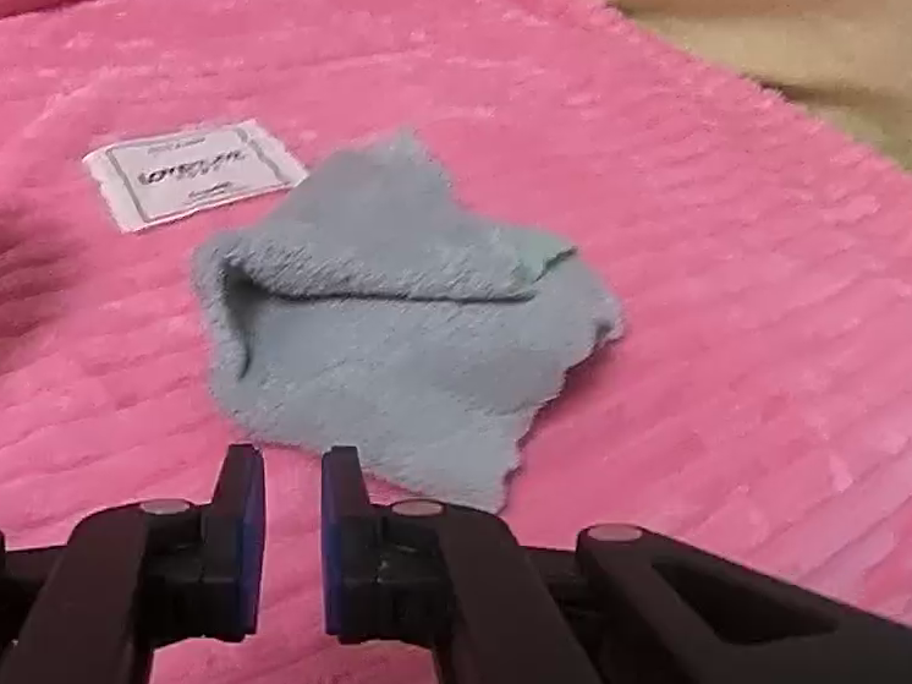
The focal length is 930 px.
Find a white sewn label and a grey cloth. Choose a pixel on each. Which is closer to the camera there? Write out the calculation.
White sewn label: pixel (182, 174), depth ≈ 34.6 cm
Grey cloth: pixel (393, 323), depth ≈ 23.0 cm
Comparison: 23.0 < 34.6
Answer: grey cloth
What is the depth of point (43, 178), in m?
0.347
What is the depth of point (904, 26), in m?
0.371
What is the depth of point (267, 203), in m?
0.328
